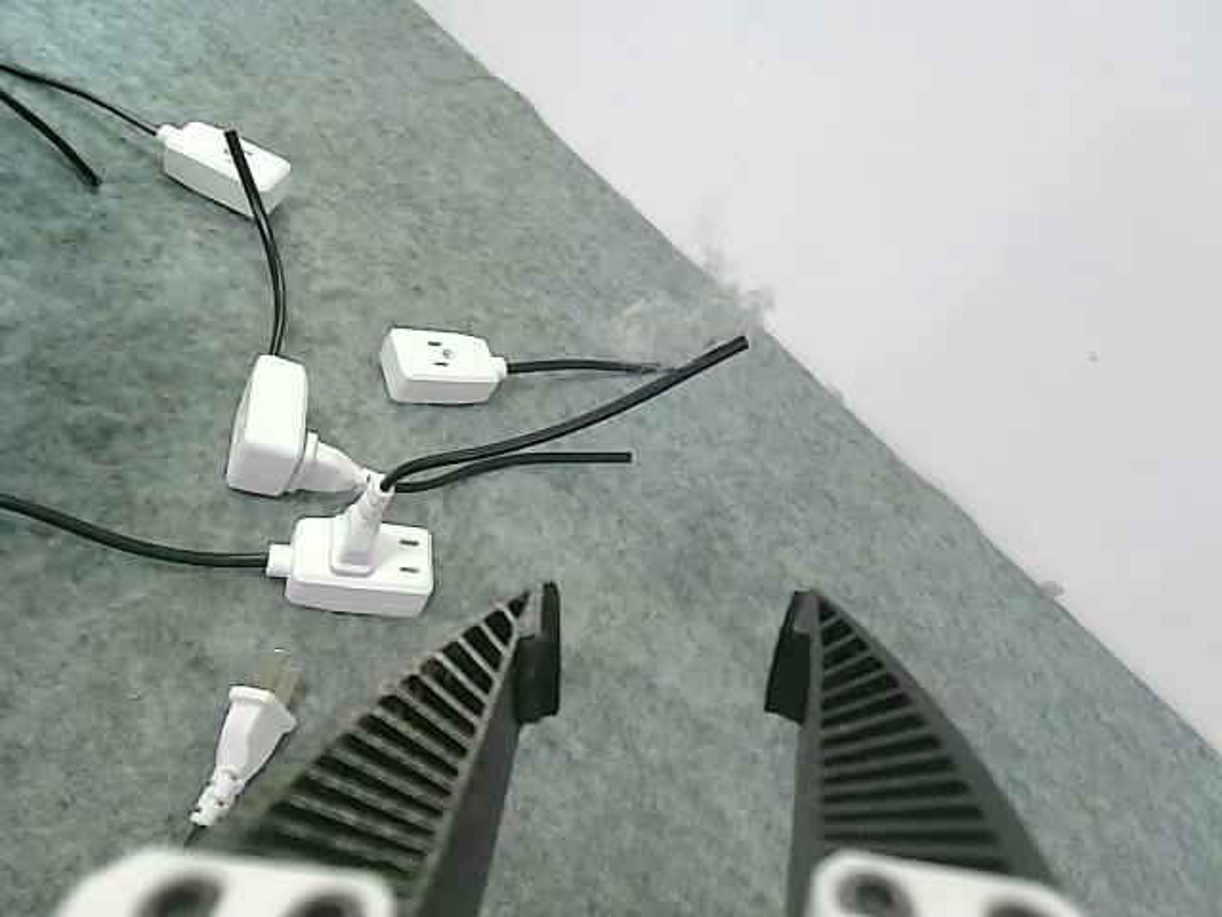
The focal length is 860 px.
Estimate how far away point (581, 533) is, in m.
0.396
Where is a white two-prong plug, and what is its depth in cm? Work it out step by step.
Pixel: (350, 562)
Endpoints: (318, 519), (401, 616)
Apparent size = √((401 - 318)² + (616 - 519)²) = 128 px
Real size ≈ 4.6 cm
Distance = focal length × real size / apparent size = 860 × 4.6 / 128 = 30.9 cm
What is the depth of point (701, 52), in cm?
55.0
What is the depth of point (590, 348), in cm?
48.5
